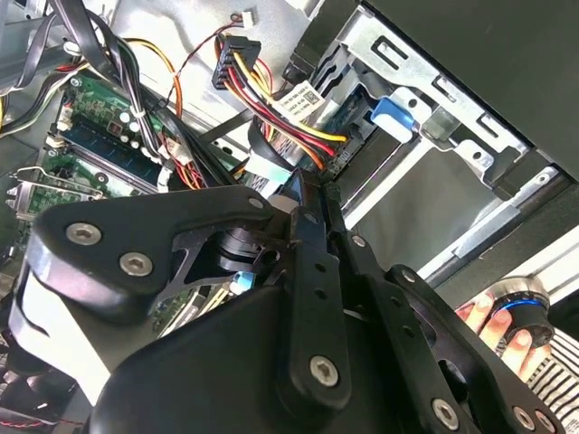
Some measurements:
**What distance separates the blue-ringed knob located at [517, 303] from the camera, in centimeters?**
The depth is 38.0 cm.

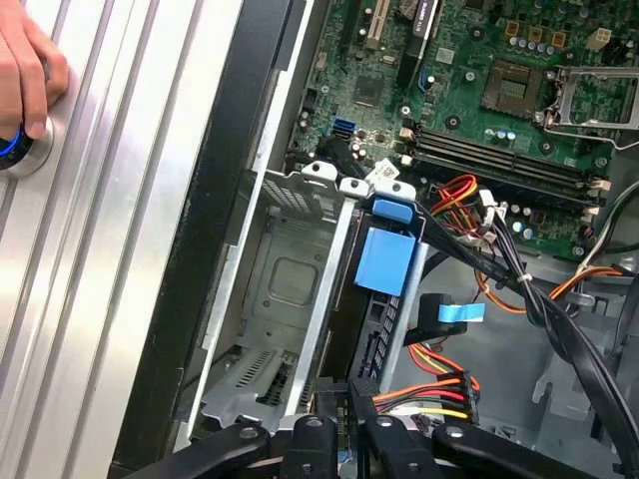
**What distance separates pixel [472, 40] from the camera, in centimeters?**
The depth is 31.4 cm.

